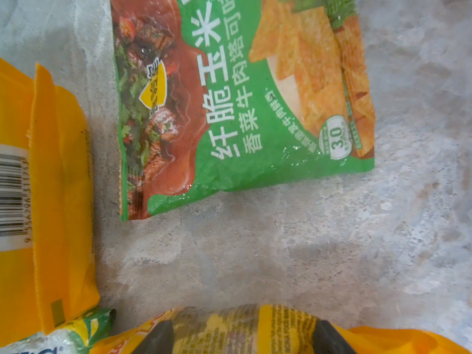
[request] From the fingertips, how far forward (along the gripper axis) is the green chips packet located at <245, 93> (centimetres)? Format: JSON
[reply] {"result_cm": 6.2}
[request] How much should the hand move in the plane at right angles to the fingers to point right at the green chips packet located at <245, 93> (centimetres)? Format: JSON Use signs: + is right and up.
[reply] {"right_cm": 0.3, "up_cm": 8.3}
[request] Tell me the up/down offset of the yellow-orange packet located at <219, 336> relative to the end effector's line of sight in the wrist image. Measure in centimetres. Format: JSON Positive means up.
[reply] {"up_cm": -0.2}
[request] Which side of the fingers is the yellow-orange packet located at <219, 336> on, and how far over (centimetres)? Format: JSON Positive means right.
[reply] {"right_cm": -0.8}
